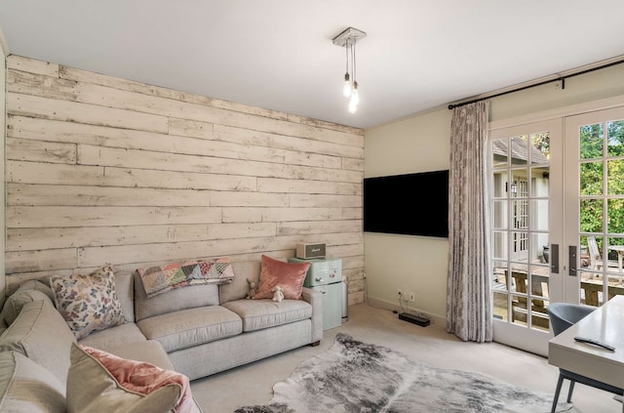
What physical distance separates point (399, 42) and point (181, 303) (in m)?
2.90

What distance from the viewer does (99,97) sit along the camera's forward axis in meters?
2.96

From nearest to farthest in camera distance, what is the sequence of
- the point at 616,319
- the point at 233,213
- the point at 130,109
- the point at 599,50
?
the point at 616,319
the point at 599,50
the point at 130,109
the point at 233,213

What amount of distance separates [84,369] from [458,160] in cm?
373

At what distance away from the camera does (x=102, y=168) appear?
298 centimetres

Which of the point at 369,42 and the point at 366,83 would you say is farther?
the point at 366,83

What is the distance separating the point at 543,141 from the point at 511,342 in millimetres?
2066

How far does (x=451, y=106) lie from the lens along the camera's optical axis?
3.76m

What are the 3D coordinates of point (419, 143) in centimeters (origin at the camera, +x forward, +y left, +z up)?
(423, -142, 83)

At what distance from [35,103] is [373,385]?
366cm

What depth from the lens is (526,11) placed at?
2041mm

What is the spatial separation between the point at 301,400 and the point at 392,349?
1254 millimetres

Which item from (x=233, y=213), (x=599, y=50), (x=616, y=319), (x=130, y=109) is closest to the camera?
(x=616, y=319)

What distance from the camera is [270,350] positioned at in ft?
10.0

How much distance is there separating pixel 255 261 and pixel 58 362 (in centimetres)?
236

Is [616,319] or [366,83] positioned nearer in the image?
[616,319]

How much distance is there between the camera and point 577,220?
291 cm

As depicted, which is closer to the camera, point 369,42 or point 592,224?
point 369,42

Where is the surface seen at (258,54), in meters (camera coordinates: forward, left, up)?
(2.60, 0.43, 1.23)

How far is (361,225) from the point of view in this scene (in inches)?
196

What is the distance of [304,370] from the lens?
2.86 meters

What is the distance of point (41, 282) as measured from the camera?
262 centimetres

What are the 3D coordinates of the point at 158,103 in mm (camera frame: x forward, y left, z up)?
(3260, 1556, 1037)
